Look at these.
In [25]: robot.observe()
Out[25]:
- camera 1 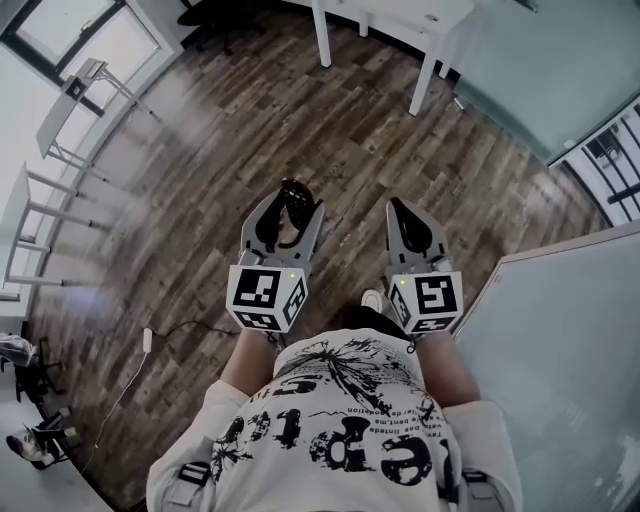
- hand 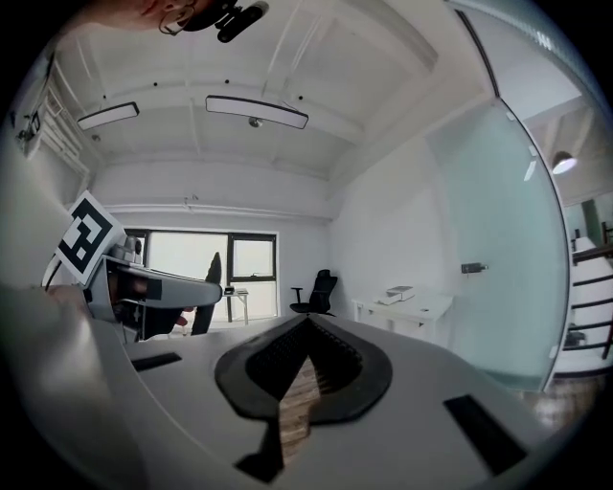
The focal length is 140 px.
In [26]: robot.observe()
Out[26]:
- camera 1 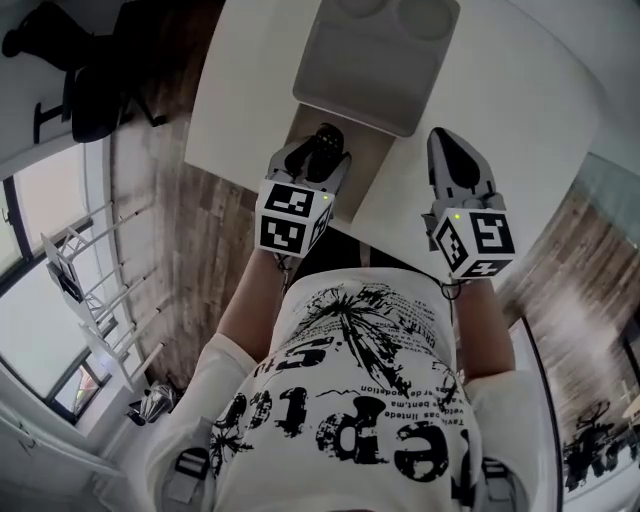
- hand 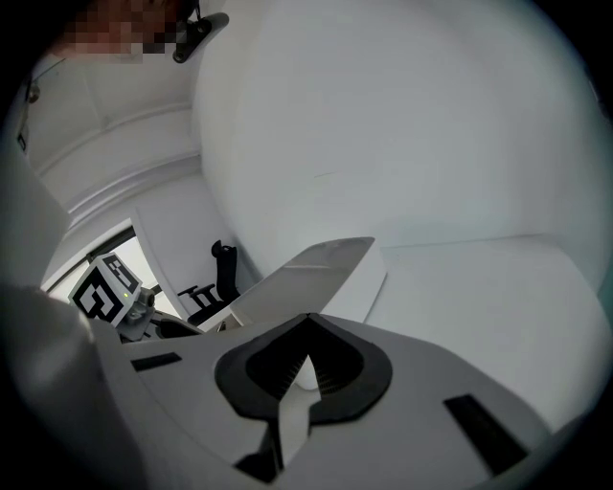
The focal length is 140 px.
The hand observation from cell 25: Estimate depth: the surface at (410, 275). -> About 138 centimetres.
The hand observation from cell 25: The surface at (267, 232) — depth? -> 268 centimetres from the camera.
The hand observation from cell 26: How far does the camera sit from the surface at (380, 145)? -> Depth: 27 centimetres.
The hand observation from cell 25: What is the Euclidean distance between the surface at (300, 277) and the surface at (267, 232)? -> Around 106 centimetres, point to point.
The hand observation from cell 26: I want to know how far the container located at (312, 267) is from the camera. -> Around 25 centimetres.
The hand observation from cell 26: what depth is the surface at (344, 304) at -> About 17 centimetres from the camera.
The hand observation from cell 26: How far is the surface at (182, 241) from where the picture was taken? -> Estimated at 137 centimetres.
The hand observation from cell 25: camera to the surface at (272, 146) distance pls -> 237 centimetres from the camera.
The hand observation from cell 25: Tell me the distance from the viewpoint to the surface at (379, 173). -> Roughly 175 centimetres.
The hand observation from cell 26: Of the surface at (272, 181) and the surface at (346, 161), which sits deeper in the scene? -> Probably the surface at (272, 181).
